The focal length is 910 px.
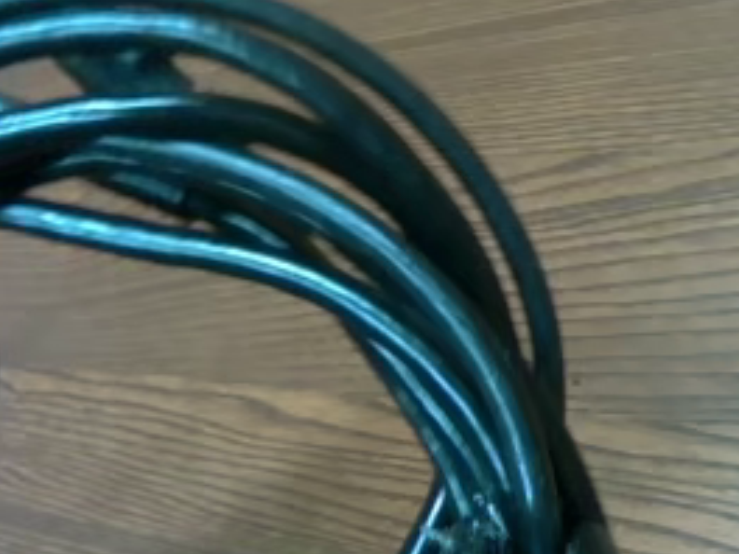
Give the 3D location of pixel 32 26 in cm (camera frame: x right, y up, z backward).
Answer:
(-3.5, 2.7, -10.4)

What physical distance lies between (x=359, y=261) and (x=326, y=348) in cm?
32.5

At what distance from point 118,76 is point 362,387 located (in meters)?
0.300

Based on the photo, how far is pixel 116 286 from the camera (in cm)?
54.8

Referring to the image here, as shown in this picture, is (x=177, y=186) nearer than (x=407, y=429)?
Yes

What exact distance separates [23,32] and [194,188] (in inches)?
0.93

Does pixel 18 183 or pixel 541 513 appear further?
pixel 18 183

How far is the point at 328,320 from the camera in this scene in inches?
17.12

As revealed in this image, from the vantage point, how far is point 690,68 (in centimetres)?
38.0

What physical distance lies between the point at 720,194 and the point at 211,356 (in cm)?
25.9

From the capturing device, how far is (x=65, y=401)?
52.1 centimetres

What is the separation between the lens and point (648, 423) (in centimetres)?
31.3

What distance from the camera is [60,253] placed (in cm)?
60.2

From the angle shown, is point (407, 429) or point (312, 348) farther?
point (312, 348)

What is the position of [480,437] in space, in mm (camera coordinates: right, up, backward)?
(13, -18, -101)

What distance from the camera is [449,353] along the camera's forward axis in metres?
0.101

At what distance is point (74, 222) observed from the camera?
11.3 cm

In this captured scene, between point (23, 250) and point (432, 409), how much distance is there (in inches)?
22.43

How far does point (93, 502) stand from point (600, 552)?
1.373 feet

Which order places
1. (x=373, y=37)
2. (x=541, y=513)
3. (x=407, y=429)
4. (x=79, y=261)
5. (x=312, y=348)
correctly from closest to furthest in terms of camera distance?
(x=541, y=513)
(x=407, y=429)
(x=312, y=348)
(x=373, y=37)
(x=79, y=261)

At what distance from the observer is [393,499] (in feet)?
1.192

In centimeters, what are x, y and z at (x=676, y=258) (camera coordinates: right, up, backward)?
(11.9, 0.7, -33.8)

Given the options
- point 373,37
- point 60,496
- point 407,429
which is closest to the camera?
point 407,429
